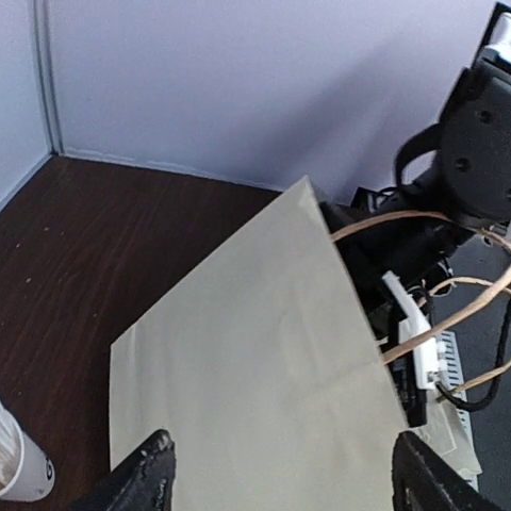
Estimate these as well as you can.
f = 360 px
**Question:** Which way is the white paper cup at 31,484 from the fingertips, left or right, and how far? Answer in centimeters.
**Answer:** Left: 23.0 cm

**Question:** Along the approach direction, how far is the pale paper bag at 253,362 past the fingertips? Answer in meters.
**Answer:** 0.094 m

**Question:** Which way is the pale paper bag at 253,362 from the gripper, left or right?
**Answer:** Left

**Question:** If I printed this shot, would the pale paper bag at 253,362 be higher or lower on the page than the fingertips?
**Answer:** Higher

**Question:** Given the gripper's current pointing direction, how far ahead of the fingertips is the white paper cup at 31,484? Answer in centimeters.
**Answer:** 6.3 cm

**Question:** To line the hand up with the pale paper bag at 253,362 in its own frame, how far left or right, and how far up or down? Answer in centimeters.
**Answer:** Left: 1.7 cm, down: 4.4 cm

